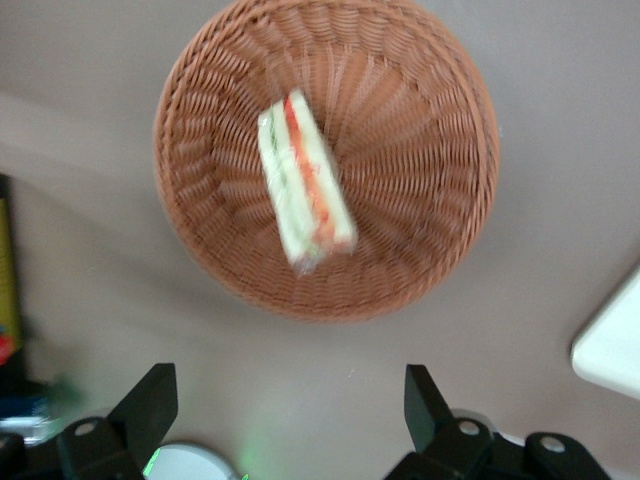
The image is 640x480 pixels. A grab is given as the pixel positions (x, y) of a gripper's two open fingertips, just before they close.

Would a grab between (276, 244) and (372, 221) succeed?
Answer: Yes

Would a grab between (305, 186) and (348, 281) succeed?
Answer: No

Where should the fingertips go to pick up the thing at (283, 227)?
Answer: [[272, 240], [356, 181]]

